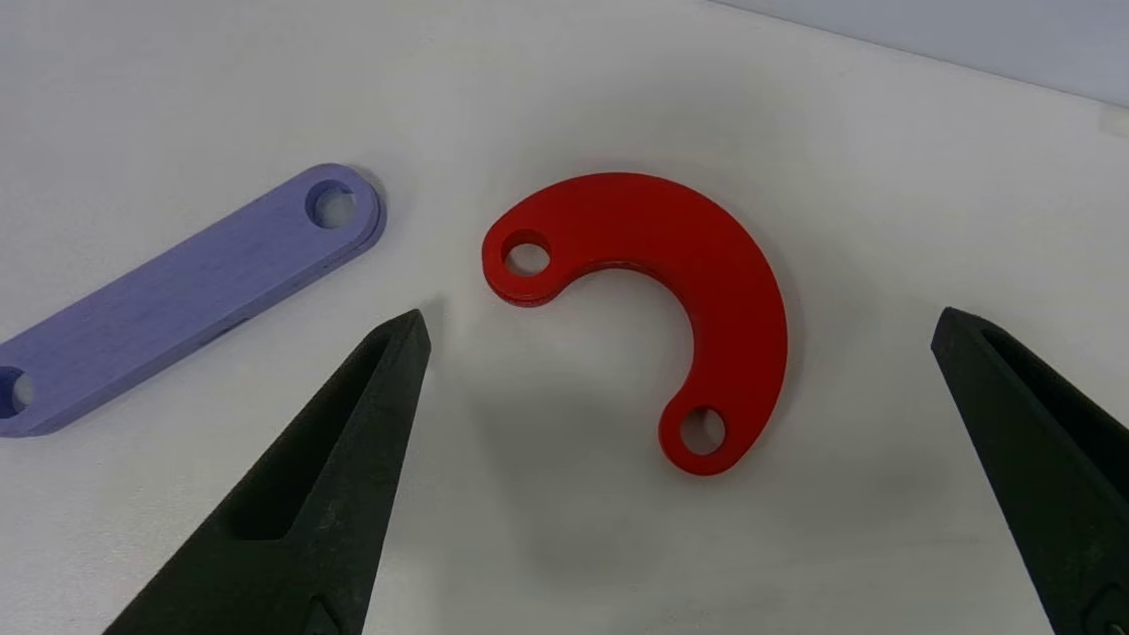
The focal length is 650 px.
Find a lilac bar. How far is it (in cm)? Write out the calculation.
Pixel: (190, 296)
Edges: (157, 256), (207, 344)
Apparent size = √((207 − 157)² + (344 − 256)²) = 101 px
Real size ≈ 2.0 cm
Distance = focal length × real size ÷ apparent size = 650 × 2.0 ÷ 101 = 12.9 cm
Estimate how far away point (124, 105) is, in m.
0.143
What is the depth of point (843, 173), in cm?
14.8
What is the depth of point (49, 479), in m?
0.132
